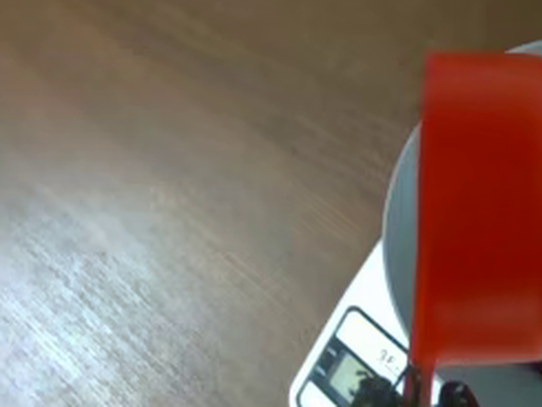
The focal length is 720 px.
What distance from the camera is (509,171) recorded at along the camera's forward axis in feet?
0.30

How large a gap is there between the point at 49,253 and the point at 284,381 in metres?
0.17

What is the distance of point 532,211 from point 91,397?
364 millimetres

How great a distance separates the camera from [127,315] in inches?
16.14

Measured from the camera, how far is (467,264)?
9.1 cm

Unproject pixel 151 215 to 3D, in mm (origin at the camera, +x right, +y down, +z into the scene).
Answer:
(-61, 6, 408)

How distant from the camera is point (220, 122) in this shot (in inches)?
15.30

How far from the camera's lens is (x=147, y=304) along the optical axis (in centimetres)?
40.3

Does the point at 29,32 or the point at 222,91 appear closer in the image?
the point at 222,91

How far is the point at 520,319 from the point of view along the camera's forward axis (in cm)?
9.2

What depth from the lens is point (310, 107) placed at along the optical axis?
0.36 meters

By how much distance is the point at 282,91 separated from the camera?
0.37 m

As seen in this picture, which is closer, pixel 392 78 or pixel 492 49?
pixel 492 49

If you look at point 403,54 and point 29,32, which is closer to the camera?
point 403,54

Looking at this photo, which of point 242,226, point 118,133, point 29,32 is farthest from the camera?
point 29,32

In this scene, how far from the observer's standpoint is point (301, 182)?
356mm

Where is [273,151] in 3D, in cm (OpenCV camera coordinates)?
(0.2, -2.6, 36.7)

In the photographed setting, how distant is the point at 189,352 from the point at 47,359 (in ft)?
0.33

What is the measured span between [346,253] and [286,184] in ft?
0.16

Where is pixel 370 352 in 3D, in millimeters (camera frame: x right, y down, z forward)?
(42, 62, 303)

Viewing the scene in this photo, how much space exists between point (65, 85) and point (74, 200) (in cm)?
7.1

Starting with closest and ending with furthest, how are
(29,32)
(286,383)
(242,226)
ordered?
(286,383) → (242,226) → (29,32)

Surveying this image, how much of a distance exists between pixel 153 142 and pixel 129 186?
0.03 metres
